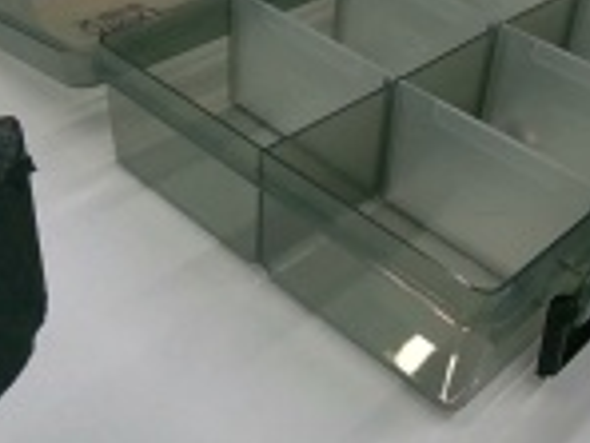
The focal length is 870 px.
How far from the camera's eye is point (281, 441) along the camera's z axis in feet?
0.624

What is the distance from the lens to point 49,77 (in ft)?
0.886

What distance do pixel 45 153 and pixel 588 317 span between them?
0.528 feet

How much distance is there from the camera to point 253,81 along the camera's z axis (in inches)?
10.64

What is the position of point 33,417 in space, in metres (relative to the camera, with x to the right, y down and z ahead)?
(-0.056, 0.042, 0.192)

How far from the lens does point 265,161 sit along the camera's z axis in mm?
198

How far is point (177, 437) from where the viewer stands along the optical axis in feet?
0.622

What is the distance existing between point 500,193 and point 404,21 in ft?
0.282

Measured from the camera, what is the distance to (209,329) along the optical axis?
8.40 inches

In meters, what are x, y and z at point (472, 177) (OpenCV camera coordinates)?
(0.046, -0.011, 0.221)

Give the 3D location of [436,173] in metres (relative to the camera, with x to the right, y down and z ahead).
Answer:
(0.038, -0.013, 0.229)

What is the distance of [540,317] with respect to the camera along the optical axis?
204mm

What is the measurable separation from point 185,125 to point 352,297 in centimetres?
5.9

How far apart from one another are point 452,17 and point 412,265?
4.71 inches

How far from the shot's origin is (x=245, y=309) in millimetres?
218

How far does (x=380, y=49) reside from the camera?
0.290 metres

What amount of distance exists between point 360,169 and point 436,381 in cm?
6.8

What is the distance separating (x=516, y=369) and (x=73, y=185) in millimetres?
132
